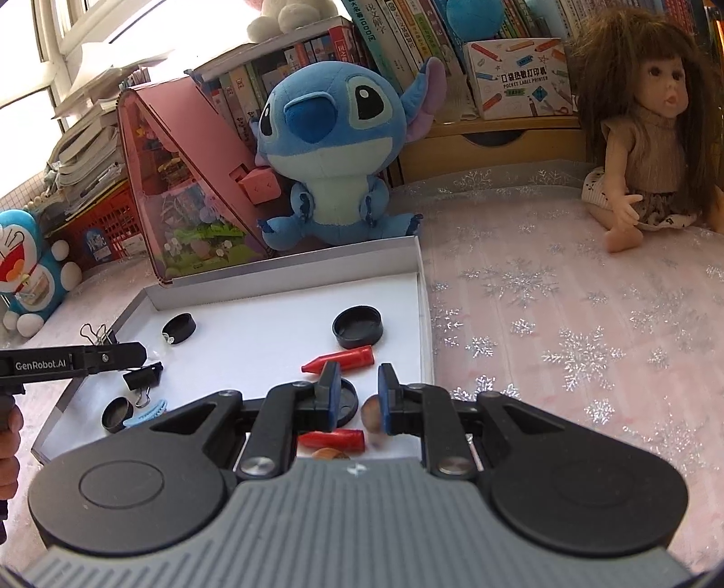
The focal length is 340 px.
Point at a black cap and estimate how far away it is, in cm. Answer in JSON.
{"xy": [358, 327], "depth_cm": 23.1}
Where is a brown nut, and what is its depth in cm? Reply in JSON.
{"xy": [373, 427], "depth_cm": 16.3}
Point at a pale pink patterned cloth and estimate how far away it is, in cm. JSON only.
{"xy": [614, 343], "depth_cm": 16.6}
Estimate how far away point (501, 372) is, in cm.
18.1
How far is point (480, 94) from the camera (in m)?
0.32
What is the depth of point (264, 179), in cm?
34.3
